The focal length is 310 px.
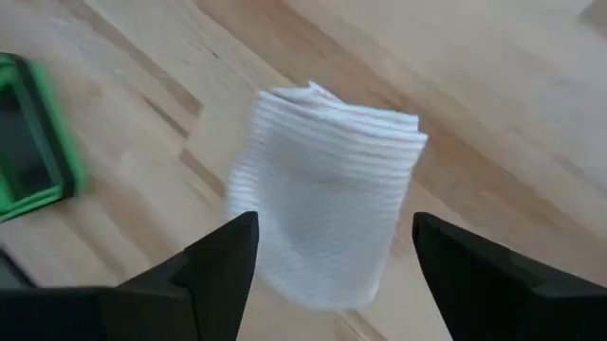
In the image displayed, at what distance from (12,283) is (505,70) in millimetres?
461

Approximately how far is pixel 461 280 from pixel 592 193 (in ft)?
0.316

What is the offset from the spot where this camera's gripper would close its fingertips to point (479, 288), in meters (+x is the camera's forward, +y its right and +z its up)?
(-0.038, 0.029, -0.009)

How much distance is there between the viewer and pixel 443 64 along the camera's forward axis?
0.137 metres

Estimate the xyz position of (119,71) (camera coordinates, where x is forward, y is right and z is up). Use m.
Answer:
(0.207, -0.129, 0.068)

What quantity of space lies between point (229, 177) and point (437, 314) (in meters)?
0.142

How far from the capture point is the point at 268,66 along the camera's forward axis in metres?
0.167

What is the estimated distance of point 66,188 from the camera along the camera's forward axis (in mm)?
230

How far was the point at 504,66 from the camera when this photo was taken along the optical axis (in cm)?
12.9

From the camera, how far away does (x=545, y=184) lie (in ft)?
0.435

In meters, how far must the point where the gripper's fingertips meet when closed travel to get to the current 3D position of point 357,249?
0.063

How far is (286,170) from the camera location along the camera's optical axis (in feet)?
0.552

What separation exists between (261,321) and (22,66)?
0.255 meters

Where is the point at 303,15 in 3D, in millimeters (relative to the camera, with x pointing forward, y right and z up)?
(155, -2, 79)

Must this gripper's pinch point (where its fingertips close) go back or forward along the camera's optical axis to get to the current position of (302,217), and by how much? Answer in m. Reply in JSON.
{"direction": "forward", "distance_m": 0.062}

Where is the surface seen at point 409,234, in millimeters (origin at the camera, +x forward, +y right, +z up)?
(159, 52, -32)

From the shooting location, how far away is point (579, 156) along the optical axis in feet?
0.414

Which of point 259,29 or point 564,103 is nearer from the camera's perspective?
point 564,103

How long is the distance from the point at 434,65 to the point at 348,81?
40 millimetres

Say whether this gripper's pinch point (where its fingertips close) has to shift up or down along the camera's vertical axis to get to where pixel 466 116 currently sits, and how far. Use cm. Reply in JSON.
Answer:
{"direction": "up", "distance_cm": 4.4}

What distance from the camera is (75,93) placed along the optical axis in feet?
0.742

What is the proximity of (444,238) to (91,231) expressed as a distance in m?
0.277

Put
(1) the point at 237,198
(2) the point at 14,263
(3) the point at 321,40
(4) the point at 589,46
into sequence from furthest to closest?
1. (2) the point at 14,263
2. (1) the point at 237,198
3. (3) the point at 321,40
4. (4) the point at 589,46

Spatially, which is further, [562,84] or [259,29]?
[259,29]

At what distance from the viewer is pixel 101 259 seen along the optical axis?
0.838 ft

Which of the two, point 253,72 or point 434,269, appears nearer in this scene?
point 434,269

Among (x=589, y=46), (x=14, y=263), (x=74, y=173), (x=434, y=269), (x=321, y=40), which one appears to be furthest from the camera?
(x=14, y=263)
